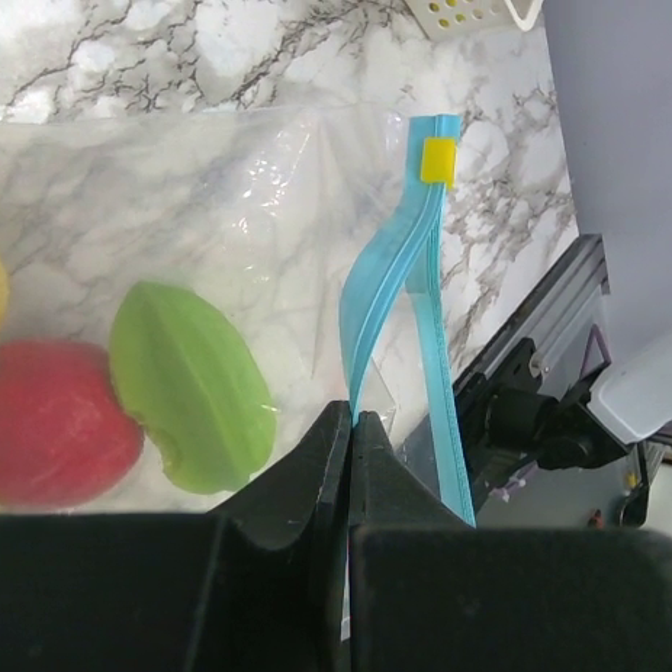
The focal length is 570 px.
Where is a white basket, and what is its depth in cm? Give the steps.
Position in the image: (459, 22)
Opposite edges: (417, 18), (536, 18)
Size in pixels = 536 - 417 = 119 px
Actual size ≈ 9.1 cm
Depth = focal length * actual size / size in pixels = 570 * 9.1 / 119 = 43.6 cm
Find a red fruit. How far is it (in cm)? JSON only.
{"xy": [42, 436], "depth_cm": 23.2}
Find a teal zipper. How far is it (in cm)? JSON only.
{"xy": [401, 257], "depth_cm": 14.6}
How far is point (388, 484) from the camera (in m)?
0.093
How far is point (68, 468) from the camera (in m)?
0.239
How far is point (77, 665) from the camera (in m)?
0.029
